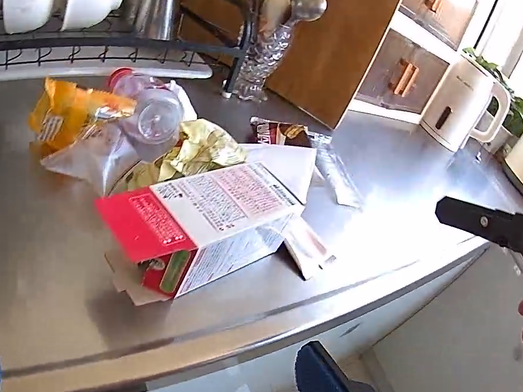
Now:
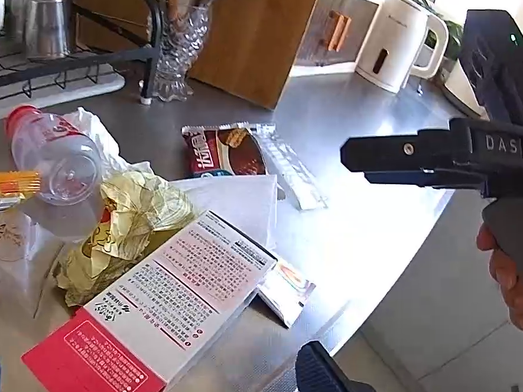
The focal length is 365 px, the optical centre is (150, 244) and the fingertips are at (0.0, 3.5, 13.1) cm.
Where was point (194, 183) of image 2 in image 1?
[252, 146]
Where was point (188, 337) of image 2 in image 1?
[222, 225]
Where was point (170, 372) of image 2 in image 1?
[201, 240]
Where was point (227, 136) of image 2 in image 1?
[287, 128]
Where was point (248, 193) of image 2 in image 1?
[292, 159]
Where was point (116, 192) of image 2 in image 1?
[190, 130]
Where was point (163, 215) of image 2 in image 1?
[222, 154]
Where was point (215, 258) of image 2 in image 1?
[255, 188]
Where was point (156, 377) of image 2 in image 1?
[191, 240]
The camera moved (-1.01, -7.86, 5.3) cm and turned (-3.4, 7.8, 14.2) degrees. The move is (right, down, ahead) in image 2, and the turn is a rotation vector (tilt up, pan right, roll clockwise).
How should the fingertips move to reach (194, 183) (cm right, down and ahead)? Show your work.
Match in image 1: (252, 146)
Lens distortion: too large to triangulate
Estimated depth ≈ 26.6 cm
Right of the camera = (x - centre x) · depth / focal length = (194 - 150) · 26.6 / 365 = 3.2 cm
Down from the camera = (y - centre y) · depth / focal length = (183 - 244) · 26.6 / 365 = -4.4 cm
Offset = (right, down, depth) - fingertips = (3.2, -4.4, 26.6) - (0.0, 3.5, 13.1) = (3.2, -7.9, 13.5) cm
Would closing now pinch that exact spot? no
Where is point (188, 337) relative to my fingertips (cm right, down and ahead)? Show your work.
Match in image 1: (222, 225)
Lens distortion: small
Corrected for the turn = (222, 225) rotated by (3.4, -7.8, -14.2) degrees = (163, 193)
Shift in y = 193 - 337 = -144 px
Pixels from centre = 193 - 244 = -51 px
Depth = (focal length · move down - pixels from centre · move ahead) / shift = (365 · (-7.86) - (-51) · 5.3) / (-144) = (-2868.9 - (-270.3)) / (-144) = -2598.6 / (-144) = 18.0 cm
Right of the camera = (x - centre x) · depth / focal length = (188 - 150) · 18.0 / 365 = 1.9 cm
Down from the camera = (y - centre y) · depth / focal length = (337 - 244) · 18.0 / 365 = 4.6 cm
Offset = (right, down, depth) - fingertips = (1.9, 4.6, 18.0) - (0.0, 3.5, 13.1) = (1.9, 1.1, 4.9) cm
Would closing now pinch that exact spot? no
